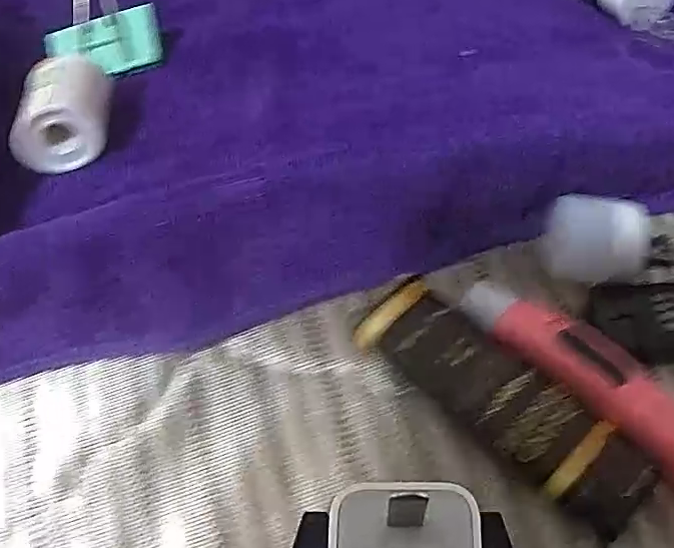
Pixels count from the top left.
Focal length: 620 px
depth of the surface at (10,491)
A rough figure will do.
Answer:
5 inches.
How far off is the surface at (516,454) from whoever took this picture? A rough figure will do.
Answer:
5 inches.
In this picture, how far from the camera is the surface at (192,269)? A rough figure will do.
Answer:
5 inches.
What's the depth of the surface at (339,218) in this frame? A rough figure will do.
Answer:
6 inches.
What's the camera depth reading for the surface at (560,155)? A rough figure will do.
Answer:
6 inches.
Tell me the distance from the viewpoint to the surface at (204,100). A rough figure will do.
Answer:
8 inches.
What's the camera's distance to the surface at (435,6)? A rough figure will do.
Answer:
10 inches.
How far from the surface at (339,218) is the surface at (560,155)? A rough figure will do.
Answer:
2 inches.
